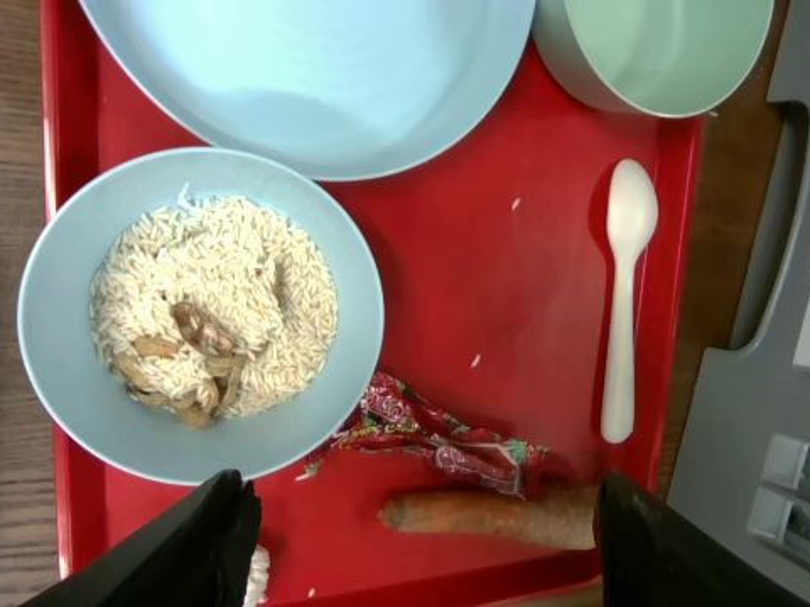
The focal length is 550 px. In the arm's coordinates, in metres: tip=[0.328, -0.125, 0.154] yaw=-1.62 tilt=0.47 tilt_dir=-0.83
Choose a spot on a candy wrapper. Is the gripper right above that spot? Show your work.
Candy wrapper: pixel (397, 424)
Where the gripper would land: (304, 341)
Offset right in the picture: about 0.044 m
Offset up in the picture: about -0.045 m
Picture right, in the arm's axes = (cos(yaw), sin(yaw)) = (cos(-1.62), sin(-1.62)) = (-0.049, -0.999)
Picture up, in the arm's axes = (-sin(yaw), cos(yaw)) = (0.999, -0.049)
Move = offset right * picture right + offset up * picture up = 0.044 * (-0.049, -0.999) + (-0.045) * (0.999, -0.049) = (-0.047, -0.042) m
New position = tip + move = (0.328, -0.125) + (-0.047, -0.042) = (0.281, -0.167) m
Distance to move = sqrt((-0.047)^2 + (-0.042)^2) = 0.063 m
Lined up (within 0.02 m)? 0.063 >= 0.02, so no
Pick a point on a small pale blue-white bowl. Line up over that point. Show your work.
Small pale blue-white bowl: pixel (134, 437)
Where the gripper would land: (304, 341)
Offset right in the picture: about -0.065 m
Offset up in the picture: about -0.029 m
Picture right, in the arm's axes = (cos(yaw), sin(yaw)) = (cos(-1.62), sin(-1.62)) = (-0.049, -0.999)
Picture up, in the arm's axes = (-sin(yaw), cos(yaw)) = (0.999, -0.049)
Move = offset right * picture right + offset up * picture up = -0.065 * (-0.049, -0.999) + (-0.029) * (0.999, -0.049) = (-0.026, 0.066) m
New position = tip + move = (0.328, -0.125) + (-0.026, 0.066) = (0.302, -0.059) m
Distance to move = sqrt((-0.026)^2 + 0.066^2) = 0.071 m
Lined up already (within 0.02 m)? 0.071 >= 0.02, so no
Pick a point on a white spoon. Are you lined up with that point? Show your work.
White spoon: pixel (633, 201)
Where the gripper would land: (304, 341)
Offset right in the picture: about 0.175 m
Offset up in the picture: about 0.066 m
Picture right, in the arm's axes = (cos(yaw), sin(yaw)) = (cos(-1.62), sin(-1.62)) = (-0.049, -0.999)
Picture up, in the arm's axes = (-sin(yaw), cos(yaw)) = (0.999, -0.049)
Move = offset right * picture right + offset up * picture up = 0.175 * (-0.049, -0.999) + 0.066 * (0.999, -0.049) = (0.057, -0.178) m
New position = tip + move = (0.328, -0.125) + (0.057, -0.178) = (0.385, -0.303) m
Distance to move = sqrt(0.057^2 + (-0.178)^2) = 0.187 m
Lined up (within 0.02 m)? 0.187 >= 0.02, so no
